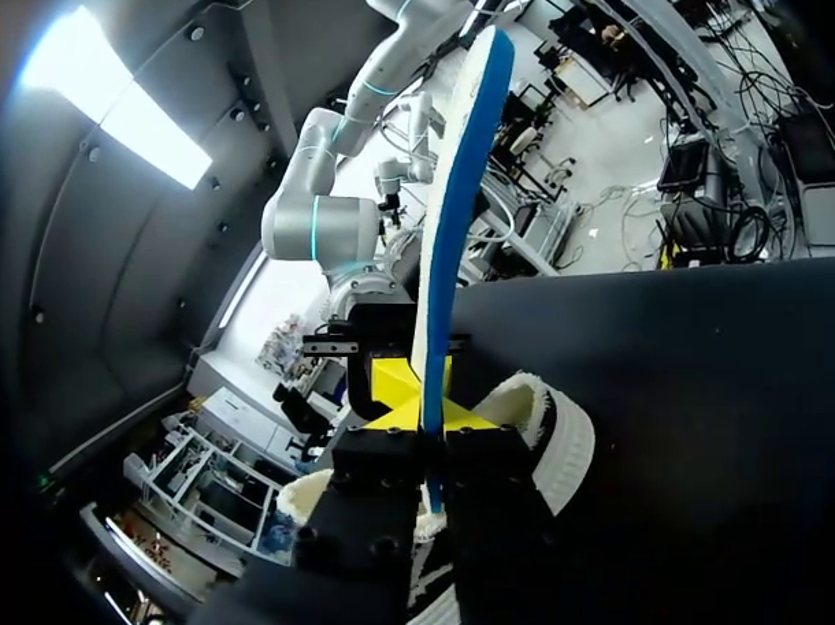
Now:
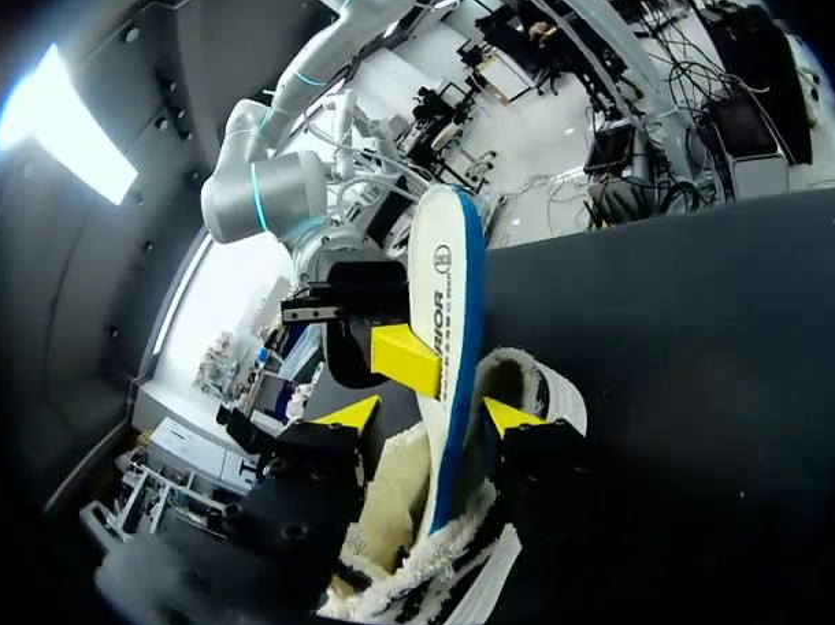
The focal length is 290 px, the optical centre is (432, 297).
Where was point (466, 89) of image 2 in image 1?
[545, 92]
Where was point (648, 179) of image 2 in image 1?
[720, 201]
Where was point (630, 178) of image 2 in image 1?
[702, 199]
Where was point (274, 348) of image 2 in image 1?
hidden
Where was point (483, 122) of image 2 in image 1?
[563, 126]
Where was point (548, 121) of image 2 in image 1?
[626, 128]
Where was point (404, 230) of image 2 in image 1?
[481, 232]
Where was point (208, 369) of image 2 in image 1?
[273, 348]
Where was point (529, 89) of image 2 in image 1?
[607, 94]
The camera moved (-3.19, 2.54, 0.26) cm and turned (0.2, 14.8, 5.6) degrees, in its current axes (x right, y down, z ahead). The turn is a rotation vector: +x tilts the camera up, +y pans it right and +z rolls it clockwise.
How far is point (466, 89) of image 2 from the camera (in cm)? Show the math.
In image 1: (545, 92)
Lens distortion: too large to triangulate
Estimated depth ≈ 462.0 cm
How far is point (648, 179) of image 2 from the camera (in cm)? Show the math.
In image 1: (720, 201)
Lens distortion: too large to triangulate
Estimated depth ≈ 70.8 cm
